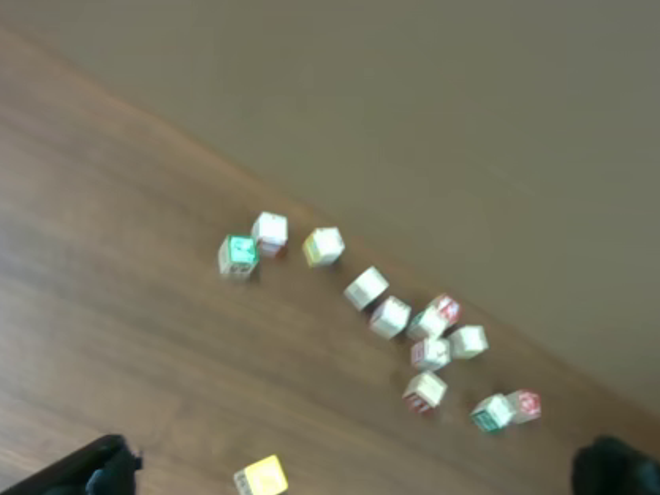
You point straight at the yellow cube at column 260, row 479 after moving 9 cm left and 26 cm down.
Ignoring sideways offset, the yellow cube at column 260, row 479 is ahead of the fingertips along the tool axis by 24 cm.
